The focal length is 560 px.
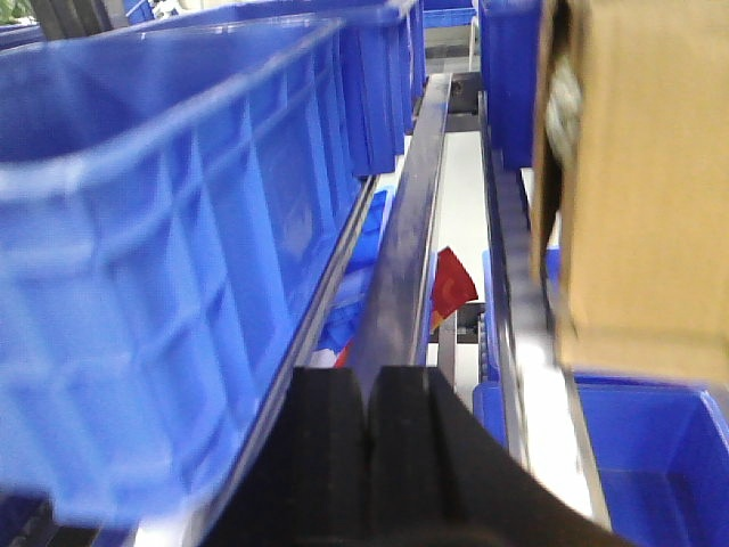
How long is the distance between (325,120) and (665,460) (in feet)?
2.285

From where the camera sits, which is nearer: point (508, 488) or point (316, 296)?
point (508, 488)

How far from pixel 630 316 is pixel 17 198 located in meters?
0.258

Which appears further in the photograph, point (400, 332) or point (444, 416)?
point (400, 332)

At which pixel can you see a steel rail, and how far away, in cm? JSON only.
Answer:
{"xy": [410, 228], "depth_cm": 44.0}

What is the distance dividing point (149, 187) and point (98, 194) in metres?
0.025

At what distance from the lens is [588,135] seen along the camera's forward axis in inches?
9.57

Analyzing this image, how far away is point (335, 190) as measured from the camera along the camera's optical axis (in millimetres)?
493

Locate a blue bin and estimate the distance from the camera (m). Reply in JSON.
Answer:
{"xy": [149, 228], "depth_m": 0.205}

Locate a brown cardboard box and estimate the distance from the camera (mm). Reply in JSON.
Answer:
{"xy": [637, 170], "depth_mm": 243}

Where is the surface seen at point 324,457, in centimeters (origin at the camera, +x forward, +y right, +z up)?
(8.9, -0.6, -3.1)

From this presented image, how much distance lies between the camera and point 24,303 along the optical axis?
0.634ft

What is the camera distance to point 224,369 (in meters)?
0.270

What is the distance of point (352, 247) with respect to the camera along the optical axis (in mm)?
488

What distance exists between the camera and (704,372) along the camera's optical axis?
28.7 cm

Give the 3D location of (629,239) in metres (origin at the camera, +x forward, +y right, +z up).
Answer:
(0.258, 0.120, 0.008)

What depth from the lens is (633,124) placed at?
23.6 centimetres

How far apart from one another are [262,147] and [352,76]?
0.849 feet

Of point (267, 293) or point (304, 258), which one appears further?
point (304, 258)

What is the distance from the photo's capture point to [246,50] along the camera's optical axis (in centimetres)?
54.1
